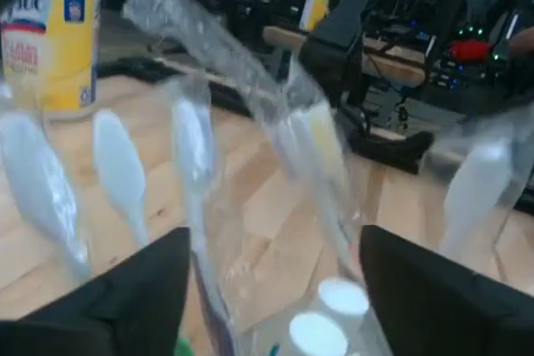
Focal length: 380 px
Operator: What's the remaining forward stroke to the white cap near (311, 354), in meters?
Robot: 0.021 meters.
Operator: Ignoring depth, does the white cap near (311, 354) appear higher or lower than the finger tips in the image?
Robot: Lower.
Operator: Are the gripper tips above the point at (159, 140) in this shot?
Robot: No.
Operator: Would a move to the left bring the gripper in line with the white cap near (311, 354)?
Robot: No.
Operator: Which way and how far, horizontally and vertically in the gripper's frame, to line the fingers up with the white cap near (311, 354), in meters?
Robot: 0.016 meters to the right, 0.062 meters down.
